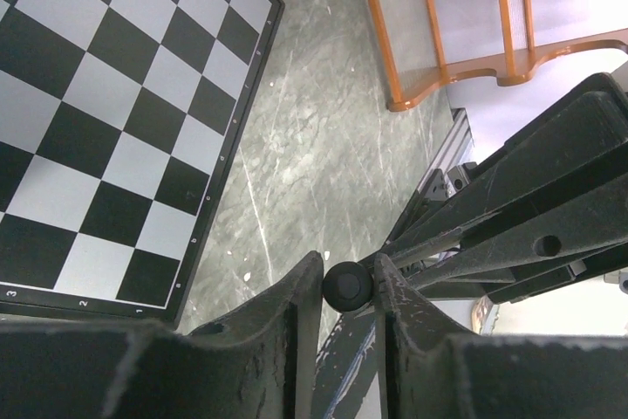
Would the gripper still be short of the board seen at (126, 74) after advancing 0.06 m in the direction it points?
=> Yes.
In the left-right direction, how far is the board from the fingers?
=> Left 0.137 m.
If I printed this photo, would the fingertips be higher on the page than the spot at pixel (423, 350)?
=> Yes.
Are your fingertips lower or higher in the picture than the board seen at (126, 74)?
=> Lower.
